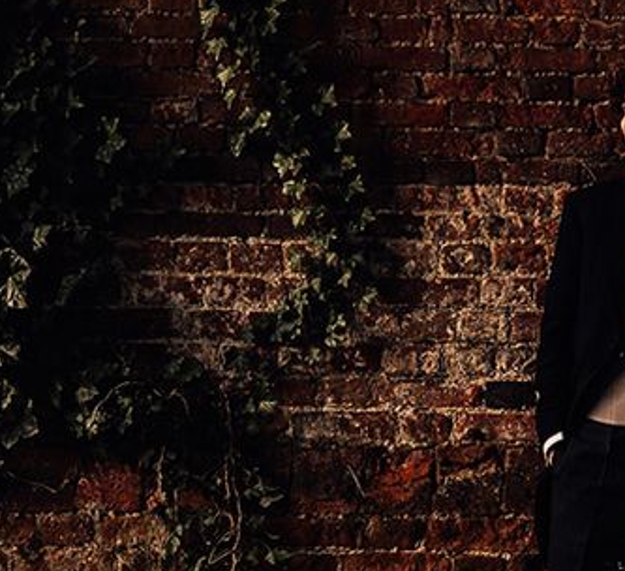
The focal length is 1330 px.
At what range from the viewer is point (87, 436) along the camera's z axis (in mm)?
4205

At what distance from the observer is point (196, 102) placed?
171 inches

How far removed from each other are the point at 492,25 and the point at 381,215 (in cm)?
69

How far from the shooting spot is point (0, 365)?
422 cm

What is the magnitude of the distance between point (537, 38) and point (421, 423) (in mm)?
1269

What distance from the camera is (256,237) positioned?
429cm

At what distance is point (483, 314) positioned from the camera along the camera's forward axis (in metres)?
4.20

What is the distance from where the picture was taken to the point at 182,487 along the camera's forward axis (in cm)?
424

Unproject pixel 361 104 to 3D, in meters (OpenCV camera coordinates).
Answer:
(0.16, -0.57, 4.30)

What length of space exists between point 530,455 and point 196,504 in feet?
3.51

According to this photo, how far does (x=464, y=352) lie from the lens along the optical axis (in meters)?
4.20

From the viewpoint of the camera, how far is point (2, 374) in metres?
4.24

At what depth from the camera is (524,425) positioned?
13.7ft

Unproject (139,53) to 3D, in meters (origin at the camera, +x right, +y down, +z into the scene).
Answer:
(-0.54, -0.73, 4.37)

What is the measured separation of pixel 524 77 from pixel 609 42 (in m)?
0.29

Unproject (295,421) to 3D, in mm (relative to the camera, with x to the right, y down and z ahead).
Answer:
(-53, 432, 4238)

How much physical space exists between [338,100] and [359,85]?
8 cm

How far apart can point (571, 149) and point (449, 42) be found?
0.51 meters
